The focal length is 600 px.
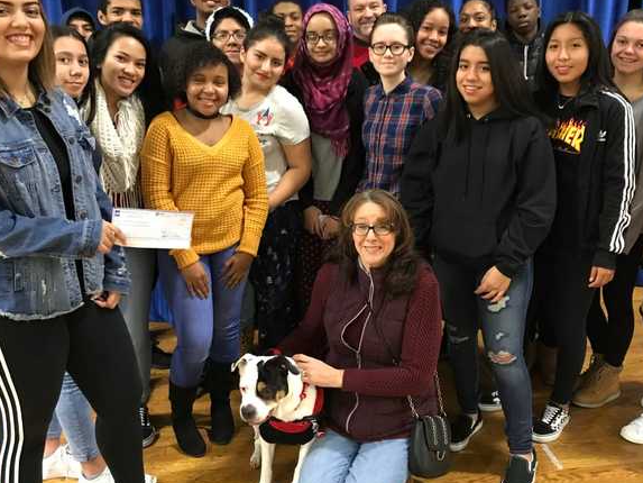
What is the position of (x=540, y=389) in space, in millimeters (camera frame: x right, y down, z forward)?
(945, 636, 2583)

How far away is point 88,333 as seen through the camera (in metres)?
1.43

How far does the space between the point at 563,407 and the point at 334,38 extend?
1622 mm

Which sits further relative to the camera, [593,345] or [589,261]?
[593,345]

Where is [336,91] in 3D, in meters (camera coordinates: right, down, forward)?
(0.06, -0.56, 2.23)

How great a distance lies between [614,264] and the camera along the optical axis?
1.90 meters

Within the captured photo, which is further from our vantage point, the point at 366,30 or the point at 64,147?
the point at 366,30

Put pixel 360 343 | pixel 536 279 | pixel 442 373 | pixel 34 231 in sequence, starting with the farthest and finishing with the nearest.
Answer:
pixel 442 373, pixel 536 279, pixel 360 343, pixel 34 231

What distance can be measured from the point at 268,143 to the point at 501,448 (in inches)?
54.7

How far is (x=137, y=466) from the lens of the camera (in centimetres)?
172

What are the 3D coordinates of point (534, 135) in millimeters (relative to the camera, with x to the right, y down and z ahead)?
(633, -315, 1758)

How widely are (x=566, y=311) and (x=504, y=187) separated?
0.55m

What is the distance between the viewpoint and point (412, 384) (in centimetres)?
172

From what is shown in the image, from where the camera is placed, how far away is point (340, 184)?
7.64 ft

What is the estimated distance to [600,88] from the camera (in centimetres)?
184

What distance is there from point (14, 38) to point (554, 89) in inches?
63.2

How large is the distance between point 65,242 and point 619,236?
1.59 meters

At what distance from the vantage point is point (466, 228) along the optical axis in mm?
1845

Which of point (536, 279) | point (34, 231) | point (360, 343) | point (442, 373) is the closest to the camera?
point (34, 231)

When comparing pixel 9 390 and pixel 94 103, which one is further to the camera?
pixel 94 103

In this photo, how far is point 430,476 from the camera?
179cm

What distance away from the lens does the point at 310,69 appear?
7.49ft

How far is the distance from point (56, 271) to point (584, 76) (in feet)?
5.35
